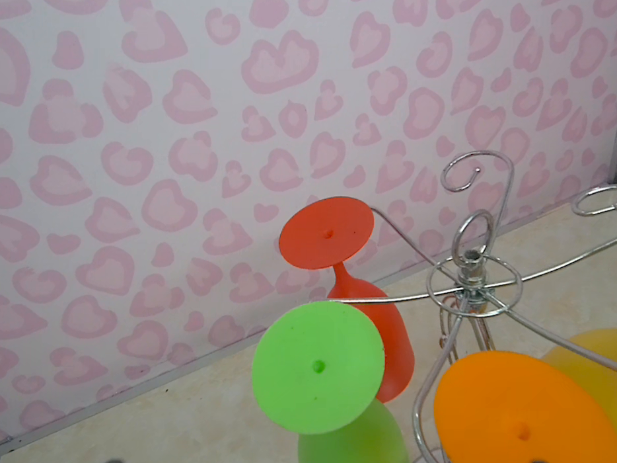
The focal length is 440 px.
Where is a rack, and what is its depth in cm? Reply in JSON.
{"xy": [467, 297], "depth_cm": 27.3}
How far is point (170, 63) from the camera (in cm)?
52.5
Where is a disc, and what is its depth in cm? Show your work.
Position in the image: (516, 413)
Endpoints: (440, 437), (613, 427)
Size in the image = √((613 − 440)² + (437 − 427)²) = 173 px
Actual size ≈ 7.4 cm
Distance from the camera = focal length × actual size ÷ size in the image = 440 × 7.4 ÷ 173 = 18.8 cm
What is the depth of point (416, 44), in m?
0.61
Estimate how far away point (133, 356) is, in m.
0.69
